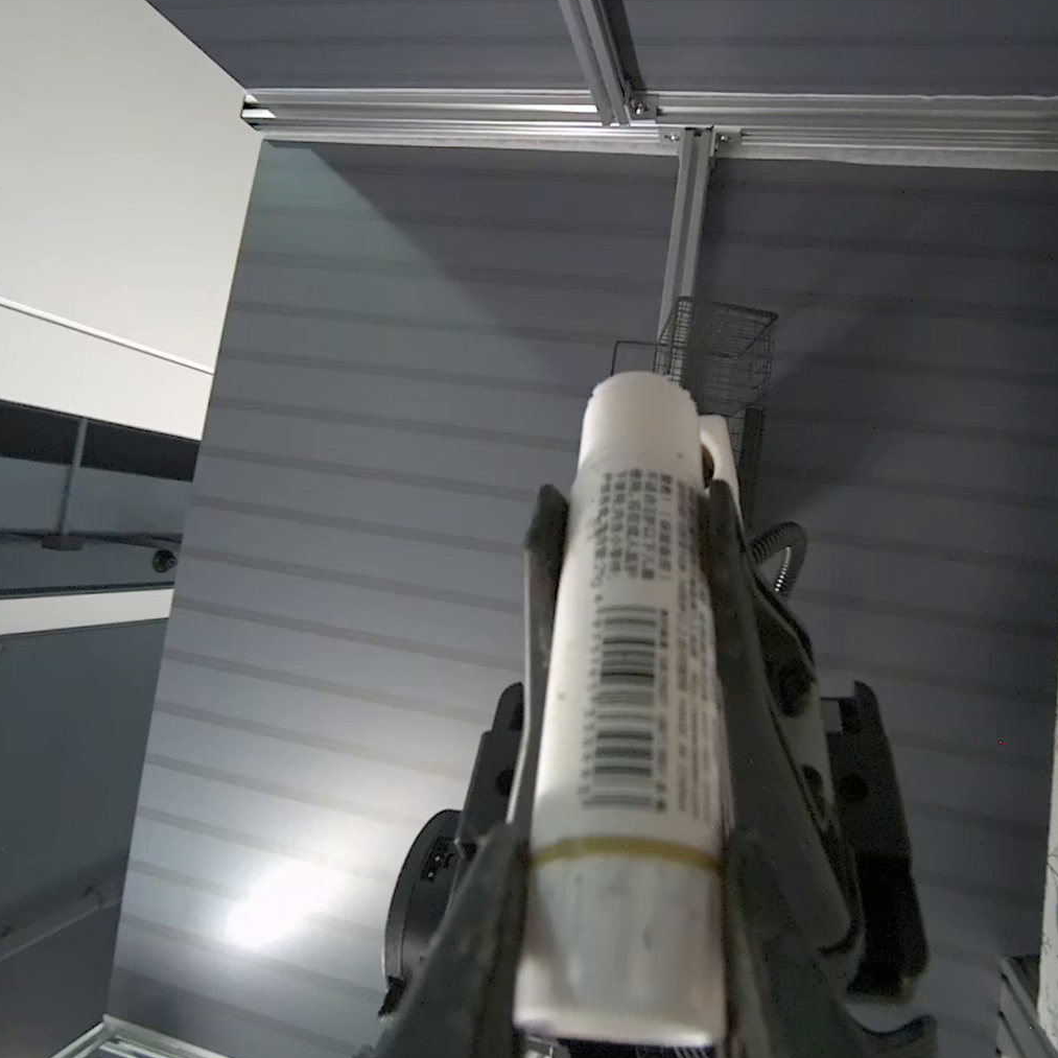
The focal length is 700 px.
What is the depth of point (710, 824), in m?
0.086
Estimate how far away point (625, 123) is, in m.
0.771
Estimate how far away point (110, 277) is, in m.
1.886
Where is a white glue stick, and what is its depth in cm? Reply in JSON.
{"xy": [624, 962], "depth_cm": 7.4}
